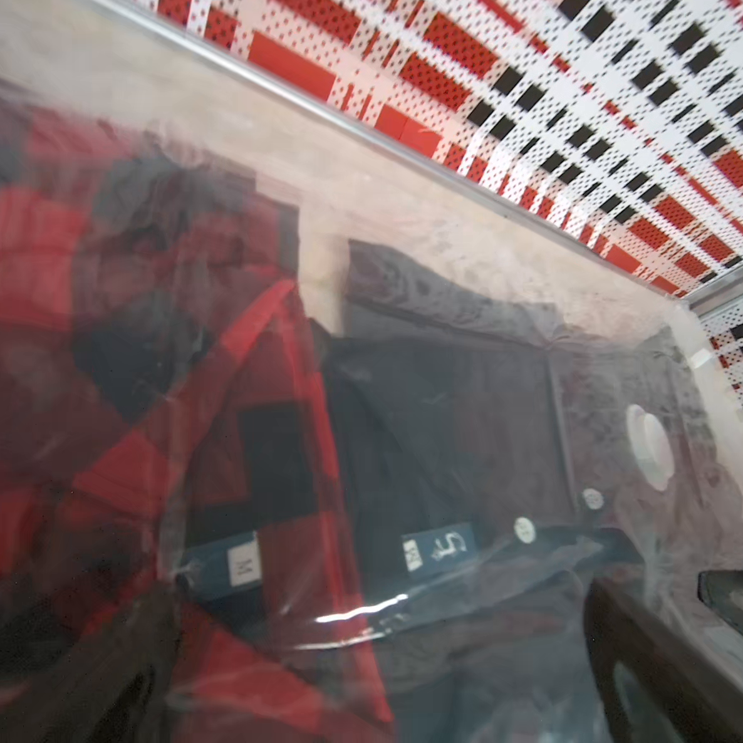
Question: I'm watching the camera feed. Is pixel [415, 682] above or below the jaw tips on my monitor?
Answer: below

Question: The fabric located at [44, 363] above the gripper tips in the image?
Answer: yes

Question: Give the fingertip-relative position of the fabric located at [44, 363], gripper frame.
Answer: 9.9 centimeters to the left / 3.1 centimeters up / 5.0 centimeters forward

